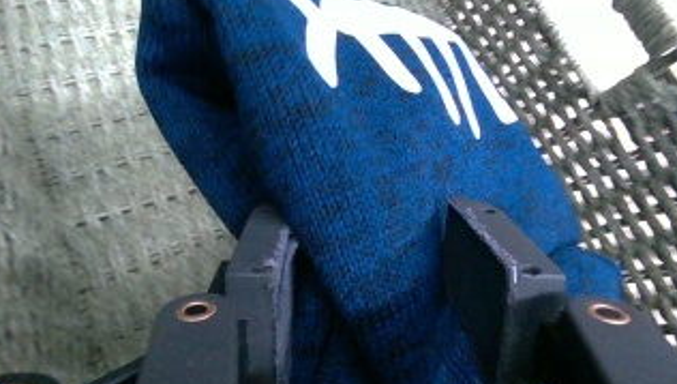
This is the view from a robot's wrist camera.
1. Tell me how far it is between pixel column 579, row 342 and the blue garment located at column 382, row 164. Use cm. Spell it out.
Five centimetres.
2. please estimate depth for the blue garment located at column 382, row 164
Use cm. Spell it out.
Ten centimetres.
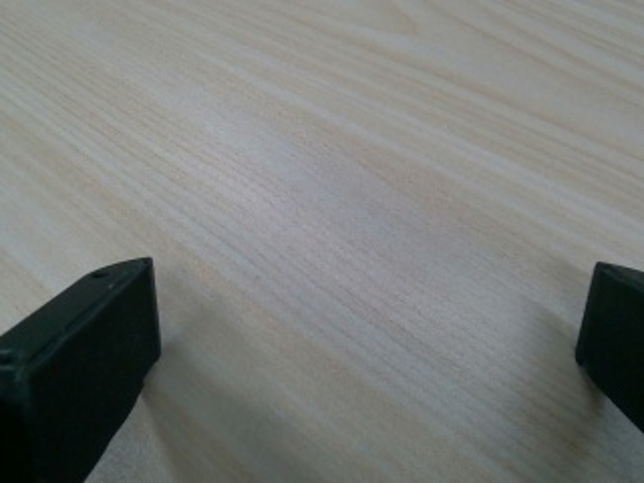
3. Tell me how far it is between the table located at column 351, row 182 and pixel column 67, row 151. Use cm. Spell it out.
Eight centimetres.
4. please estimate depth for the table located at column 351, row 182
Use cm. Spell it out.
Twelve centimetres.
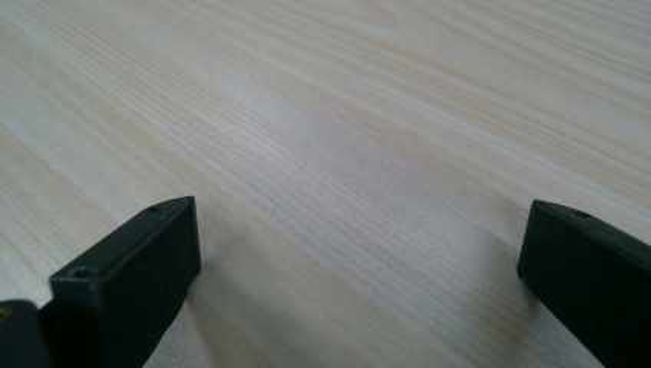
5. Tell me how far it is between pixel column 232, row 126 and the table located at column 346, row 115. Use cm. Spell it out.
Four centimetres.
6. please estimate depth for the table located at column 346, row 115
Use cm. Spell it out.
Thirteen centimetres.
